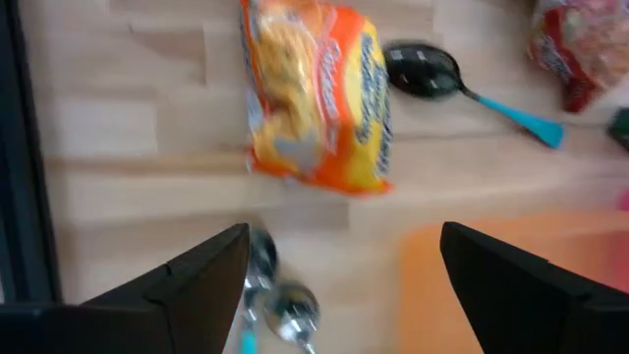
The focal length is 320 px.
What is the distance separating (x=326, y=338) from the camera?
0.876 feet

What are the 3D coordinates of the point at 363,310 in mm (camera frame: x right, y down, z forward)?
(39, 112, 272)

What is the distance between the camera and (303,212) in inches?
9.85

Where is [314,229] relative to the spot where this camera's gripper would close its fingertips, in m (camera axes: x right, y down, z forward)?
(-0.012, 0.020, 0.145)

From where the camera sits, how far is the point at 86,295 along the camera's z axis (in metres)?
0.220

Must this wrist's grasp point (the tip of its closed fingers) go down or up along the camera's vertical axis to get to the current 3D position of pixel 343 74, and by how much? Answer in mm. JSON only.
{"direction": "up", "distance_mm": 81}

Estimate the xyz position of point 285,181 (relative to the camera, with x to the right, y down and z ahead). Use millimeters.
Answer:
(-24, 1, 245)

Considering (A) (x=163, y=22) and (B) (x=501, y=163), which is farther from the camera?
(B) (x=501, y=163)

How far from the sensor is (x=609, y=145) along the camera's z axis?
12.54 inches

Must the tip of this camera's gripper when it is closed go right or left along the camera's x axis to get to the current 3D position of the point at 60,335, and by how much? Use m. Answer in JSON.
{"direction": "left", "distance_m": 0.041}

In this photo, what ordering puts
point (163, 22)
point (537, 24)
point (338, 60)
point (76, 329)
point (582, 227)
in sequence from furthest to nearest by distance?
point (582, 227), point (537, 24), point (163, 22), point (338, 60), point (76, 329)

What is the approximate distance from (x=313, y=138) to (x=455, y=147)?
154 millimetres

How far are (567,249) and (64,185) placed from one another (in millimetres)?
443

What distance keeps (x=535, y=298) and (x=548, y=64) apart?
0.908 feet

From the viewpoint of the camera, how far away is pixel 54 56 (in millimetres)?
202

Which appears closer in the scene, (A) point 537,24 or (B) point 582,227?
(A) point 537,24

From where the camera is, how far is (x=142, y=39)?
212 millimetres

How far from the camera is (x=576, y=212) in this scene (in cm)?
31.8

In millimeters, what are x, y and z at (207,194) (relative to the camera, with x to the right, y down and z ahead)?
(-80, 10, 232)

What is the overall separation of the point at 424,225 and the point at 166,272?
0.243m

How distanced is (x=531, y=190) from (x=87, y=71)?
37.6 centimetres

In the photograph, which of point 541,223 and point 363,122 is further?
point 541,223

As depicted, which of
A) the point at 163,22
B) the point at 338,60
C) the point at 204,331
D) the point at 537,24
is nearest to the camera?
the point at 204,331

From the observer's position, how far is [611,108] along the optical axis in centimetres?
31.4

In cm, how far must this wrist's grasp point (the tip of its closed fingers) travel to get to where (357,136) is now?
9.2

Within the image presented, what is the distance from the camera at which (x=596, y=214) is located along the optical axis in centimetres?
32.5

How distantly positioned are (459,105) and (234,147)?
0.192 meters
